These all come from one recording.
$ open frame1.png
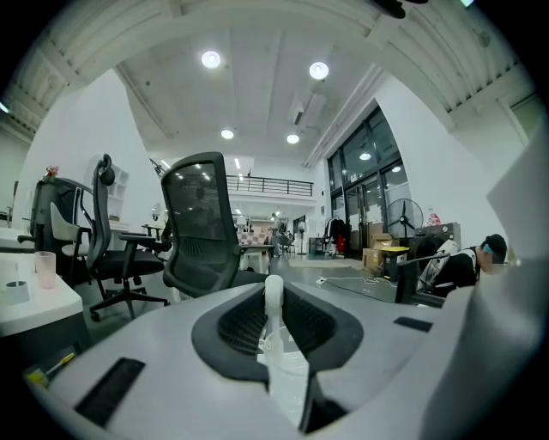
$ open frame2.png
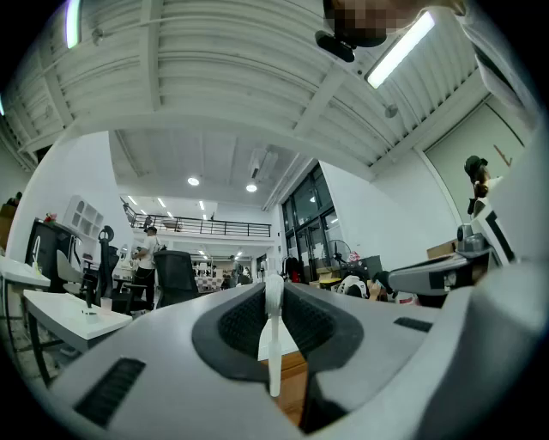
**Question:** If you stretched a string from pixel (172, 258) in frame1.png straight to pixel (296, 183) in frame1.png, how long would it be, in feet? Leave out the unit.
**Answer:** 22.1

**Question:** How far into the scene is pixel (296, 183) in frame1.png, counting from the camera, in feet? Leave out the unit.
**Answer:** 22.0

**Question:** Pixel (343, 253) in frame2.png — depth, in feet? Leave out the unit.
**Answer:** 9.9

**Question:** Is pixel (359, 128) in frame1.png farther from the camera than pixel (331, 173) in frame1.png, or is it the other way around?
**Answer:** pixel (331, 173) in frame1.png

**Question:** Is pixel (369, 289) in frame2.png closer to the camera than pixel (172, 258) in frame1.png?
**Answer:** nope

